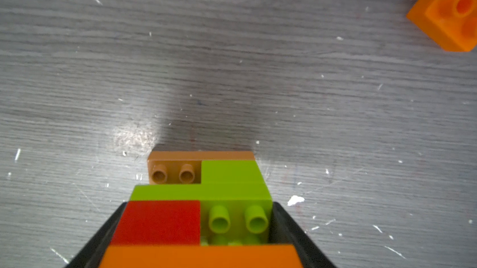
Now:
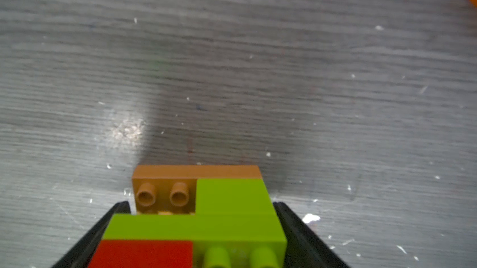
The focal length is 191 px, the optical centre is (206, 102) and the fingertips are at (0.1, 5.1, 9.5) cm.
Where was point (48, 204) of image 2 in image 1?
[71, 189]
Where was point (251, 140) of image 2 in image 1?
[243, 130]
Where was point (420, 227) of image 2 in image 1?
[391, 207]
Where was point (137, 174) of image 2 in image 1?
[152, 157]
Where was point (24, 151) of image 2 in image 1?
[54, 140]
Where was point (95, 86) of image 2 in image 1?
[116, 85]
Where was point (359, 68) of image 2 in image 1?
[326, 70]
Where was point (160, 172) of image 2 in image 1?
[170, 156]
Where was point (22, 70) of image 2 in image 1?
[58, 73]
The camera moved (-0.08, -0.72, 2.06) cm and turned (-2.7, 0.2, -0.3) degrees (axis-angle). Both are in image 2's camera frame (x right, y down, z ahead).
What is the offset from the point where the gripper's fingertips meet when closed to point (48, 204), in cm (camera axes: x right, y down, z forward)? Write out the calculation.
Same point in image 1: (71, 189)
Lens distortion: small
Corrected for the turn = (71, 189) rotated by (2.7, -0.2, 0.3) degrees = (72, 178)
Disparity in y = 178 - 204 = -26 px
Pixels from centre = 178 - 102 = 76 px
Depth = (focal length * move down - pixels from centre * move ahead) / disparity = (191 * (-0.72) - 76 * 2.06) / (-26) = (-137.52 - 156.56) / (-26) = -294.08 / (-26) = 11.3 cm
Right of the camera ≈ -9.4 cm
Down from the camera ≈ 5.7 cm
Offset = (right, down, depth) - fingertips = (-9.4, 5.7, 11.3) - (0.1, 5.1, 9.5) = (-9.5, 0.6, 1.8) cm
Would the fingertips close on that exact spot? no
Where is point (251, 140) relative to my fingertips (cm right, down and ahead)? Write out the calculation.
Same point in image 1: (243, 130)
Lens distortion: small
Corrected for the turn = (243, 130) rotated by (2.7, -0.2, 0.3) degrees = (242, 121)
Disparity in y = 121 - 140 = -19 px
Pixels from centre = 121 - 102 = 19 px
Depth = (focal length * move down - pixels from centre * move ahead) / disparity = (191 * (-0.72) - 19 * 2.06) / (-19) = (-137.52 - 39.14) / (-19) = -176.66 / (-19) = 9.3 cm
Right of the camera = (x - centre x) * depth / focal length = (251 - 206) * 9.3 / 191 = 2.2 cm
Down from the camera = (y - centre y) * depth / focal length = (140 - 102) * 9.3 / 191 = 1.9 cm
Offset = (right, down, depth) - fingertips = (2.2, 1.9, 9.3) - (0.1, 5.1, 9.5) = (2.1, -3.2, -0.2) cm
Would the fingertips close on that exact spot? no
